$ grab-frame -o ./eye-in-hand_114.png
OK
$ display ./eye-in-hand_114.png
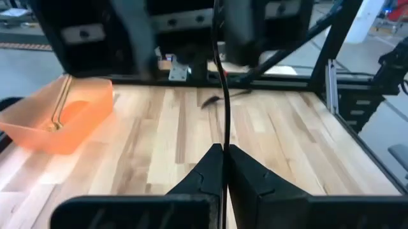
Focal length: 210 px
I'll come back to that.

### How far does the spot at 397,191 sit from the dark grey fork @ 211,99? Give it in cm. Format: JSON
{"answer_cm": 41.6}

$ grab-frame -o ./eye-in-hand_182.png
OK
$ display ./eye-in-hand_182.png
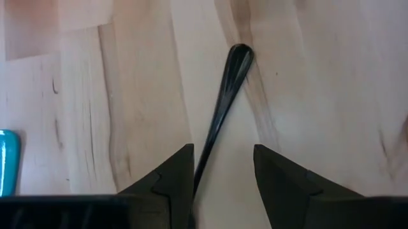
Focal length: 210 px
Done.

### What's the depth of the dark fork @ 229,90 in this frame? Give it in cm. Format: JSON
{"answer_cm": 13.6}

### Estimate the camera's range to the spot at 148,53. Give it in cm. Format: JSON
{"answer_cm": 14.5}

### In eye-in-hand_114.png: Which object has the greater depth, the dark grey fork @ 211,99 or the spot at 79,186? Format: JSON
{"answer": "dark grey fork @ 211,99"}

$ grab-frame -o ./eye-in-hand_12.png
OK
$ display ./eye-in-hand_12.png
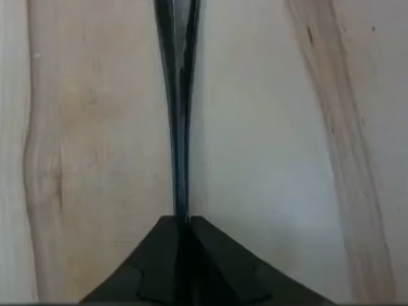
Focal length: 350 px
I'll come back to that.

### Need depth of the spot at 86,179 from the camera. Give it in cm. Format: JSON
{"answer_cm": 10.9}

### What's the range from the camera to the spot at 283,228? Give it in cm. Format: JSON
{"answer_cm": 10.8}

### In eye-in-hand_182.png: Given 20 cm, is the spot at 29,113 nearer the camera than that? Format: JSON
{"answer": true}

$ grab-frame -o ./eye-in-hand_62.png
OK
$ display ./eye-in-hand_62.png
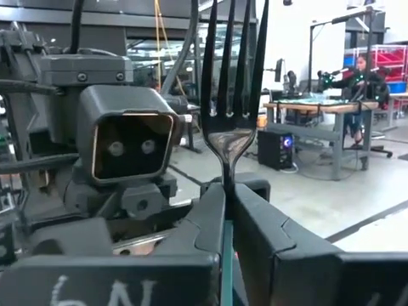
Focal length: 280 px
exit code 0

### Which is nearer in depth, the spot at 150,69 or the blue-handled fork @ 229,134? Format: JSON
{"answer": "blue-handled fork @ 229,134"}

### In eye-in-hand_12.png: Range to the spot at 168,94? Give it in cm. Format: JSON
{"answer_cm": 11.5}

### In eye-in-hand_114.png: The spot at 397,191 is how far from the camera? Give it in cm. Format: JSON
{"answer_cm": 37.0}

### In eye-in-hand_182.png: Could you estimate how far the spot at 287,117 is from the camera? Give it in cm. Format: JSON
{"answer_cm": 13.2}

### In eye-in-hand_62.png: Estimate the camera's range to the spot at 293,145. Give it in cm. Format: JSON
{"answer_cm": 357.6}

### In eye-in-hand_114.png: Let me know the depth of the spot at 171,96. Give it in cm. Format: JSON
{"answer_cm": 56.1}

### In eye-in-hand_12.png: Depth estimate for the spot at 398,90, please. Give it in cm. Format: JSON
{"answer_cm": 11.7}

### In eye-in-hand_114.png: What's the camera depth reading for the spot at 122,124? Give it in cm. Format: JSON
{"answer_cm": 45.8}

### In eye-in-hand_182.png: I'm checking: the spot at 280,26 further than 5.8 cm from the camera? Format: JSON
{"answer": true}

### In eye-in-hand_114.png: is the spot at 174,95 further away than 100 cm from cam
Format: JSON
{"answer": false}

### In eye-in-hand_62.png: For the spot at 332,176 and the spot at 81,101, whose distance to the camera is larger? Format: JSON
{"answer": "spot at 332,176"}

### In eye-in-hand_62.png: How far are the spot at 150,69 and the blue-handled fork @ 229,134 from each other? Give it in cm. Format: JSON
{"answer_cm": 504.5}

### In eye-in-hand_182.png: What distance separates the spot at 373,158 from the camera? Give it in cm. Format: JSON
{"answer_cm": 12.5}

